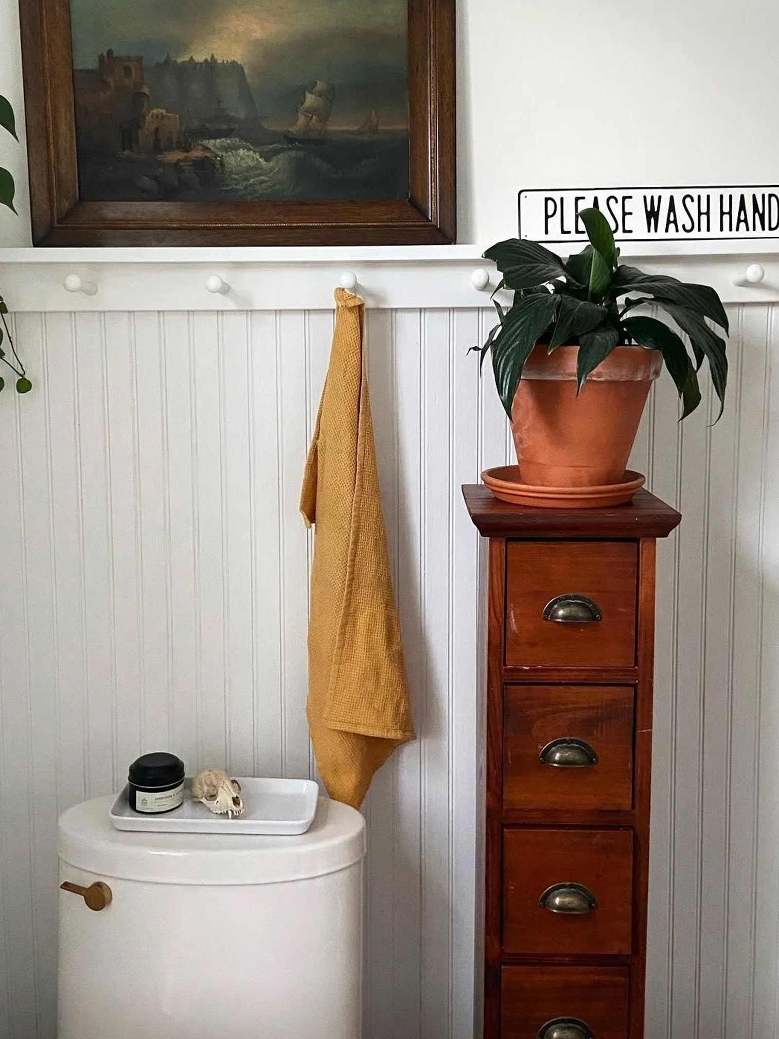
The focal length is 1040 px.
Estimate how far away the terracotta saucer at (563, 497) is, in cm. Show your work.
Opposite edges: (481, 481), (642, 488)
True size ≈ 18.9 cm
Size in the image = sqrt((642 - 481)^2 + (488 - 481)^2) = 161 px
Distance = focal length * true size / size in the image = 1040 * 18.9 / 161 = 122.1 cm
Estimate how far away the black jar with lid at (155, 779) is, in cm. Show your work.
Opposite edges: (155, 752), (155, 814)
True size ≈ 7.8 cm
Size in the image = 814 - 752 = 62 px
Distance = focal length * true size / size in the image = 1040 * 7.8 / 62 = 130.8 cm
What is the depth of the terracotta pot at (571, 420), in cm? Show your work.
Opposite edges: (510, 416), (642, 416)
True size ≈ 15.2 cm
Size in the image = 642 - 510 = 132 px
Distance = focal length * true size / size in the image = 1040 * 15.2 / 132 = 119.8 cm
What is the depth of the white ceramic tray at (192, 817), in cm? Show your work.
Opposite edges: (111, 806), (317, 806)
True size ≈ 26.1 cm
Size in the image = 317 - 111 = 206 px
Distance = focal length * true size / size in the image = 1040 * 26.1 / 206 = 131.8 cm
